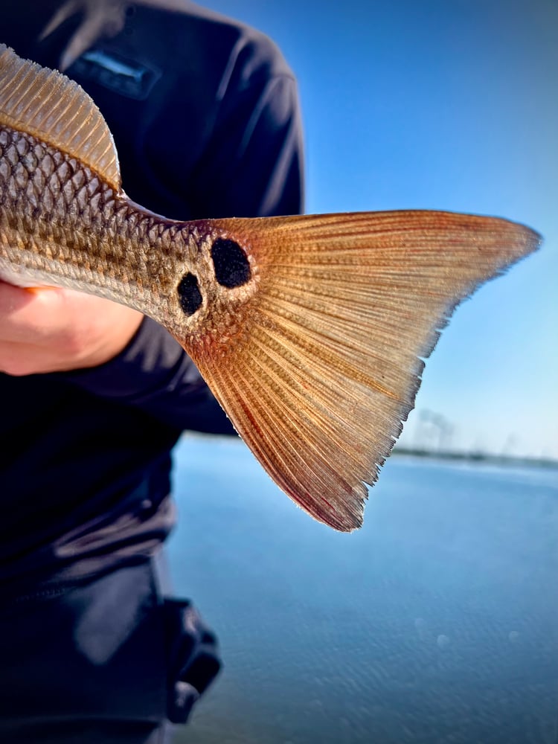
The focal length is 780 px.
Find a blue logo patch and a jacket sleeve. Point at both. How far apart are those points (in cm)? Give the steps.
Blue logo patch: pixel (116, 73), depth: about 68.3 cm
Jacket sleeve: pixel (222, 190), depth: about 72.6 cm
Difference across the image: about 12.9 cm
Depth difference = 72.6 - 68.3 = 4.3 cm
Distance = sqrt(difference across the image^2 + depth difference^2) = sqrt(12.9^2 + 4.3^2) = 13.6 cm
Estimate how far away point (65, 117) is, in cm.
44.4
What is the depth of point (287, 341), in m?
0.41
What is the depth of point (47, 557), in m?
0.64
